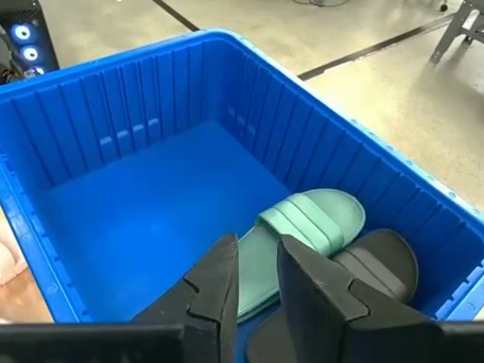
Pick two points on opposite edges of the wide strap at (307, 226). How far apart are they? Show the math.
Physical size ≈ 9.9 cm
Edges: (278, 203), (336, 250)
Size in pixels = √((336 − 278)² + (250 − 203)²) = 75 px
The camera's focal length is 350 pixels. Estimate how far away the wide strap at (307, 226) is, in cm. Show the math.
Depth = focal length × physical size / size in pixels = 350 × 9.9 / 75 = 46.2 cm
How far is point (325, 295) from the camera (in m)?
0.071
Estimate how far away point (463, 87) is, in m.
2.575
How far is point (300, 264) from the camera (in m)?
0.085
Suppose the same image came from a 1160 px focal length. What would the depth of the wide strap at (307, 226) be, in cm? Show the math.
Depth = focal length × physical size / size in pixels = 1160 × 9.9 / 75 = 153.1 cm
